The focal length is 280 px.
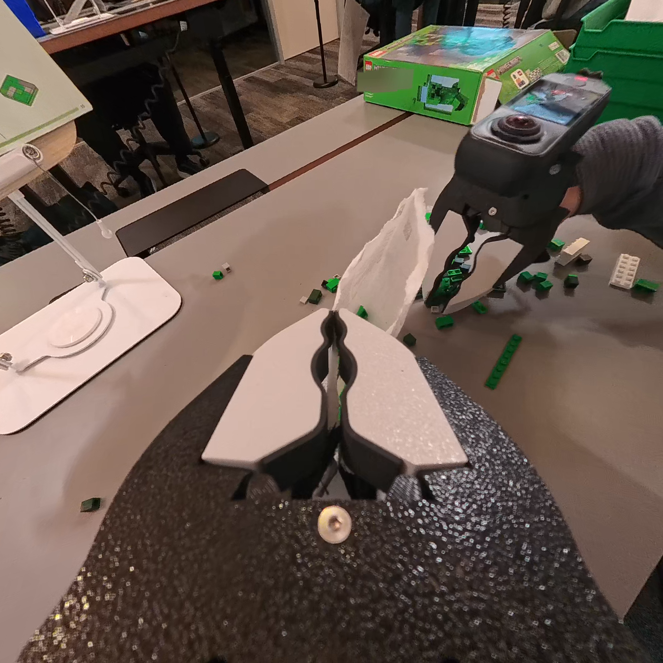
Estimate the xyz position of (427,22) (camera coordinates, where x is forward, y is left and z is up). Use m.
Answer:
(2.346, -0.811, 2.606)

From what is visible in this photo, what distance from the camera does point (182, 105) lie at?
2.972 m

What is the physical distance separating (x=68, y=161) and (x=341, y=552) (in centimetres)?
376.4

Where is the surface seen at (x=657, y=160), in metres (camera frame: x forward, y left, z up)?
(0.203, -0.238, 0.125)

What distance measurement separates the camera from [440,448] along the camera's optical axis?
67 millimetres

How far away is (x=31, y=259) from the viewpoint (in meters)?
0.456

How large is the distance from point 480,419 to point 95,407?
1.192 ft

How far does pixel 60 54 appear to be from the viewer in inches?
41.51

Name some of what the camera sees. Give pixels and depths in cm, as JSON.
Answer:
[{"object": "grey ribbed sleeve", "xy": [624, 168], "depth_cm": 21.0}]

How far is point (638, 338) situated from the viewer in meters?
0.256

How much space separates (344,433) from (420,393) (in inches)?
1.00

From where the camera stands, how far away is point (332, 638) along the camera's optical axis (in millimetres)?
38

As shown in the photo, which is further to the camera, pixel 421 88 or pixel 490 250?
pixel 421 88

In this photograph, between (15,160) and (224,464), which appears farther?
(15,160)

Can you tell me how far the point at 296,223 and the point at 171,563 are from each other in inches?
16.79

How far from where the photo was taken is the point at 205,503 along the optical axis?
0.183 feet

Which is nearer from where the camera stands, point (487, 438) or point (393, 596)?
point (393, 596)

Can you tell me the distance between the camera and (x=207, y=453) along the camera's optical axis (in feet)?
0.213
